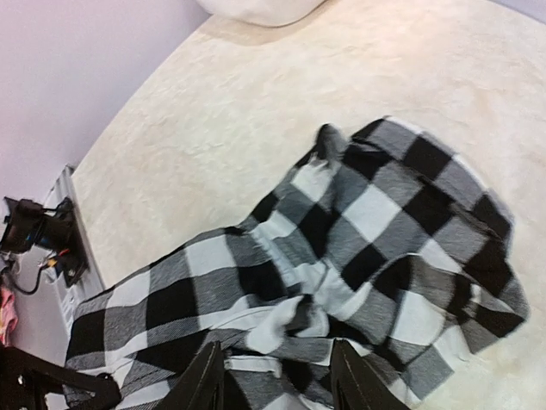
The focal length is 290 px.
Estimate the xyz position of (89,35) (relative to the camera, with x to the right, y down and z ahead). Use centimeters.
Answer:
(-36.5, -33.5, 43.7)

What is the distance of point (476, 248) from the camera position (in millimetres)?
171

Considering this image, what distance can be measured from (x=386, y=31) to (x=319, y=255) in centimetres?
31.5

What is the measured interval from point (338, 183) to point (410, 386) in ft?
0.594

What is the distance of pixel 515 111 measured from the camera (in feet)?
0.745

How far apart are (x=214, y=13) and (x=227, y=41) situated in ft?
0.377

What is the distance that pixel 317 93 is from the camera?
340 mm

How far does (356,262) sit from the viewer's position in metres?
0.226

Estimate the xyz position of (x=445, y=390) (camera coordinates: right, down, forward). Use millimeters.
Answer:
(141, 152, 179)

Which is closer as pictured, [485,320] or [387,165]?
[485,320]

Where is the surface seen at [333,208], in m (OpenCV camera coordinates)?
(0.052, 0.003, 0.249)

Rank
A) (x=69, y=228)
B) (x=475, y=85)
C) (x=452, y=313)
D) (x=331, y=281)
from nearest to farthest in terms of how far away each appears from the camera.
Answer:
(x=452, y=313) < (x=331, y=281) < (x=475, y=85) < (x=69, y=228)

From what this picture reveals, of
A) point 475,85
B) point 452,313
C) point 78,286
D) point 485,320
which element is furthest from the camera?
point 78,286

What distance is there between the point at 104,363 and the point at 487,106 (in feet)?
1.337

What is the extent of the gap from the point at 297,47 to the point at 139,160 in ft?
0.990

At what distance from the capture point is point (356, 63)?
0.333 metres

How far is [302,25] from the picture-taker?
1.324 ft

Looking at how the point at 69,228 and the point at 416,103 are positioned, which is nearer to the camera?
the point at 416,103

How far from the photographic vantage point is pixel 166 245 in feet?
1.150

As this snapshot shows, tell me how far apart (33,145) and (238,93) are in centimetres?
48.6

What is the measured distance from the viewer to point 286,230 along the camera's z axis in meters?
0.253

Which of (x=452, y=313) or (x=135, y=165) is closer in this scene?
(x=452, y=313)

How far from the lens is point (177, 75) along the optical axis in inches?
19.40
